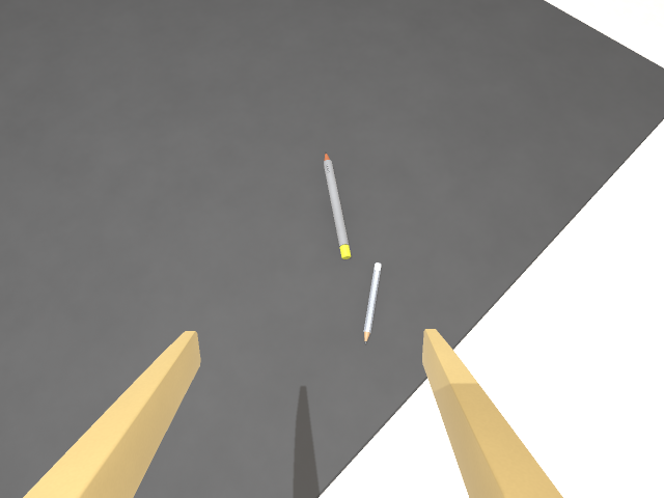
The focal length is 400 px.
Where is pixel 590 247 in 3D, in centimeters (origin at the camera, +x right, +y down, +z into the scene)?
(94.3, -0.6, 146.7)

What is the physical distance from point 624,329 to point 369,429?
1.360 m

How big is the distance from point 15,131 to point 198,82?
0.764 feet

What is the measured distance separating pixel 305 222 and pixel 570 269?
1318 mm

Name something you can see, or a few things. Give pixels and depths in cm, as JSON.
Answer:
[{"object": "pencil", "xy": [371, 301], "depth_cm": 40.8}, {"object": "pen", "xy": [336, 209], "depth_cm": 44.8}]

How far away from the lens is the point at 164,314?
408 millimetres

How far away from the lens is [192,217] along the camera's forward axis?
0.454m

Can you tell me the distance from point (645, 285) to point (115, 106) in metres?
1.667

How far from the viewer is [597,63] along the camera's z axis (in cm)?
55.8

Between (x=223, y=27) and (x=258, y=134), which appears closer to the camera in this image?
(x=258, y=134)

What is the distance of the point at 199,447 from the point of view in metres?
0.358

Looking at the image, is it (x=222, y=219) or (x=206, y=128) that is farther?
(x=206, y=128)

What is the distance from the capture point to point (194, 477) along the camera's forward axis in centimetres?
34.8

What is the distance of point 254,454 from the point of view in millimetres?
356

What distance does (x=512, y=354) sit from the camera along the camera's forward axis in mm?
1307

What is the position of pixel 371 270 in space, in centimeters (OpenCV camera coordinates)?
(4.3, 2.3, 42.9)

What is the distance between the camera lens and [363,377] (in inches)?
15.11

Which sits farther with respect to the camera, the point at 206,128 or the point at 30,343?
the point at 206,128
